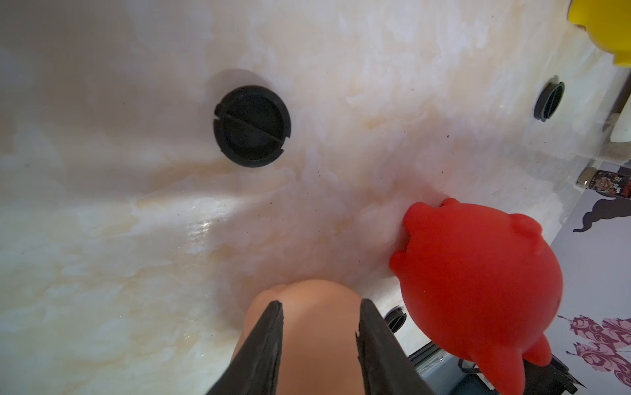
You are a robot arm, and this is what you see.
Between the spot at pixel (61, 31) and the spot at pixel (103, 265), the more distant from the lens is the spot at pixel (103, 265).
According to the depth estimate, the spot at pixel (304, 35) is 10.3 cm from the camera.
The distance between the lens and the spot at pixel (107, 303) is 11.0 cm.
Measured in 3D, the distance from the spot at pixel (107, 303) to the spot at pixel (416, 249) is 20.2 cm.
